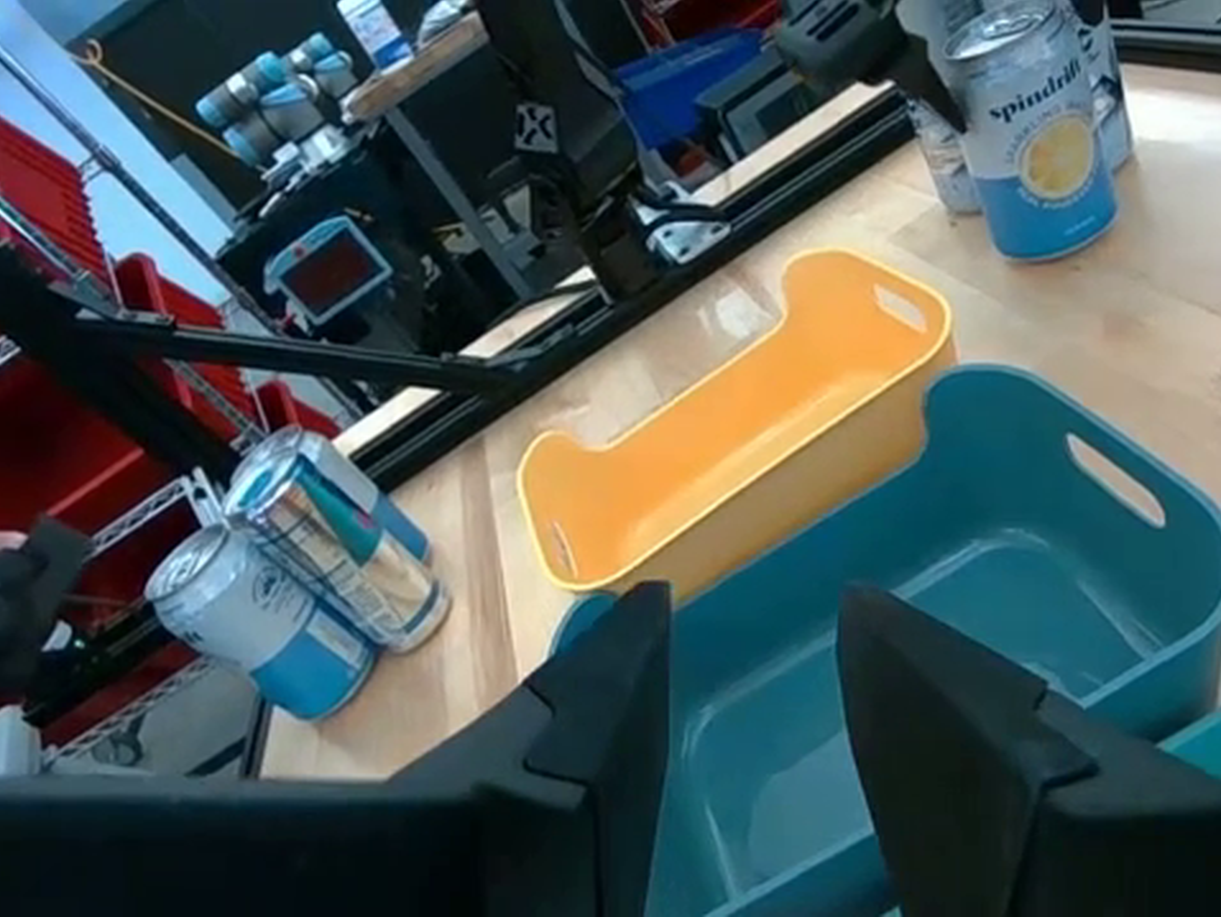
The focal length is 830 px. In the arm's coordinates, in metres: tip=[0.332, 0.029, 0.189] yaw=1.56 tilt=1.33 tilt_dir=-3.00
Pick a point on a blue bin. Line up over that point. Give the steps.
Blue bin: pixel (994, 535)
Where the gripper would land: below the picture
Offset right in the picture: about 0.023 m
Offset up in the picture: about 0.174 m
Picture right, in the arm's axes = (cos(yaw), sin(yaw)) = (cos(1.56), sin(1.56)) = (0.011, 1.000)
Picture up, in the arm's axes = (-sin(yaw), cos(yaw)) = (-1.000, 0.011)
Move = offset right * picture right + offset up * picture up = 0.023 * (0.011, 1.000) + 0.174 * (-1.000, 0.011) = (-0.174, 0.025) m
New position = tip + move = (0.332, 0.029) + (-0.174, 0.025) = (0.158, 0.054) m
Length of the move = sqrt((-0.174)^2 + 0.025^2) = 0.176 m
Already lined up (within 0.02 m)? 0.176 >= 0.02, so no
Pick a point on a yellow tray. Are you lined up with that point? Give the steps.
Yellow tray: pixel (660, 507)
Where the gripper would land: below the picture
Offset right in the picture: about -0.136 m
Offset up in the picture: about 0.286 m
Picture right, in the arm's axes = (cos(yaw), sin(yaw)) = (cos(1.56), sin(1.56)) = (0.011, 1.000)
Picture up, in the arm's axes = (-sin(yaw), cos(yaw)) = (-1.000, 0.011)
Move = offset right * picture right + offset up * picture up = -0.136 * (0.011, 1.000) + 0.286 * (-1.000, 0.011) = (-0.287, -0.133) m
New position = tip + move = (0.332, 0.029) + (-0.287, -0.133) = (0.045, -0.104) m
Length of the move = sqrt((-0.287)^2 + (-0.133)^2) = 0.316 m
Lined up (within 0.02 m)? 0.316 >= 0.02, so no
